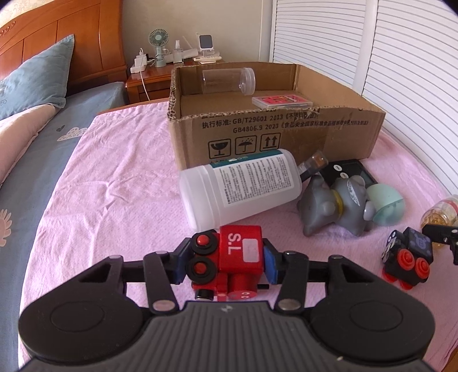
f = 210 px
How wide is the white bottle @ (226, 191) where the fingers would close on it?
The real width of the white bottle @ (226, 191) is roughly 4.0 cm.

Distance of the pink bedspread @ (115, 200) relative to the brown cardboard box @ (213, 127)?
The segment joining the brown cardboard box @ (213, 127) and the pink bedspread @ (115, 200) has a length of 12.7 cm.

